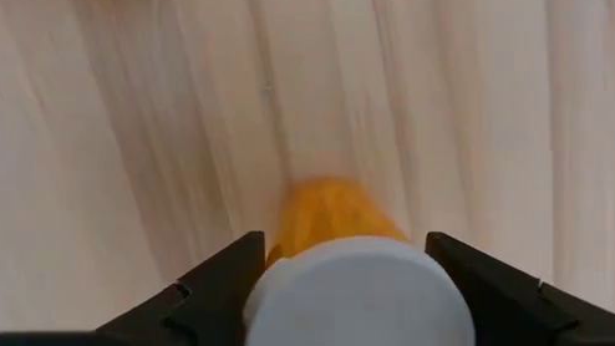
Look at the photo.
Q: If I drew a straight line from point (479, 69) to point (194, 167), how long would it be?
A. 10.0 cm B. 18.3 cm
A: A.
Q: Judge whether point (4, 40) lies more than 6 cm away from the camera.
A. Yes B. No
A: A.
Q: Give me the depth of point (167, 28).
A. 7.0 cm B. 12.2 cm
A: B.
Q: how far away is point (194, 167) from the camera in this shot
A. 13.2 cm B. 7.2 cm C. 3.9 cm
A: A.
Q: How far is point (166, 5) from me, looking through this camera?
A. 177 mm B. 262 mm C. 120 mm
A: C.
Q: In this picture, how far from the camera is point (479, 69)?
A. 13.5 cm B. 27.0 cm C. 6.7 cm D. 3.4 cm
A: A.
